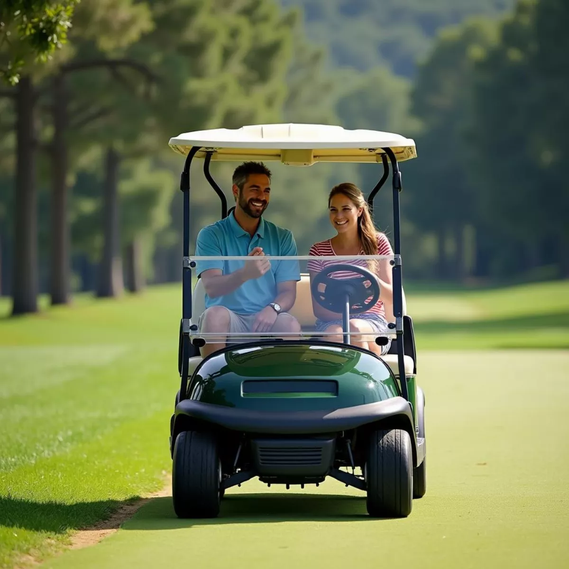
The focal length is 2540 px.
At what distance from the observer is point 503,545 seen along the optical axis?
11.3 m

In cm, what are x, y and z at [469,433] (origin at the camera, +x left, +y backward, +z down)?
(-166, -2273, 134)

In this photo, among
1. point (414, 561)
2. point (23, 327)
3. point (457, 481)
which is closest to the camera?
point (414, 561)

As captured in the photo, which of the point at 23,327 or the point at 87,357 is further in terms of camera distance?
the point at 23,327

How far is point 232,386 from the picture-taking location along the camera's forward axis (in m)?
12.7

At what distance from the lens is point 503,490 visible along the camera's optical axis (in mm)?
15703

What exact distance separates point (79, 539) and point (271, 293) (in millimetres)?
2440

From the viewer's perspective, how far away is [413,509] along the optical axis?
13.8 m

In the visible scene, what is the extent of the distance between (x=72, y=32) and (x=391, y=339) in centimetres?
3854

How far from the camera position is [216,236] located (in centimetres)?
1438

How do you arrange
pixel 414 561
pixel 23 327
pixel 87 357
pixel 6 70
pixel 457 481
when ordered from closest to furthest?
pixel 414 561, pixel 457 481, pixel 6 70, pixel 87 357, pixel 23 327

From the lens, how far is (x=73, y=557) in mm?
10984

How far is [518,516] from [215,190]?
420 centimetres

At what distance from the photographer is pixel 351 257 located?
13937 mm

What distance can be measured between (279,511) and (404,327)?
53.2 inches

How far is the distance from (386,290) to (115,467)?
192 inches

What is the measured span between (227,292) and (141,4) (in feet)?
140

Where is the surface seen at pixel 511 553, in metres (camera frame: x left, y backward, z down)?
(-0.98, -10.91, 1.16)

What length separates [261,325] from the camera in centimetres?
1383

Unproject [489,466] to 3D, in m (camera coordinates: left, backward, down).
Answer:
(-1.47, -18.25, 1.31)

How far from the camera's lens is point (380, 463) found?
495 inches

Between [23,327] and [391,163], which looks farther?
[23,327]

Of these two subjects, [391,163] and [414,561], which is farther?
[391,163]
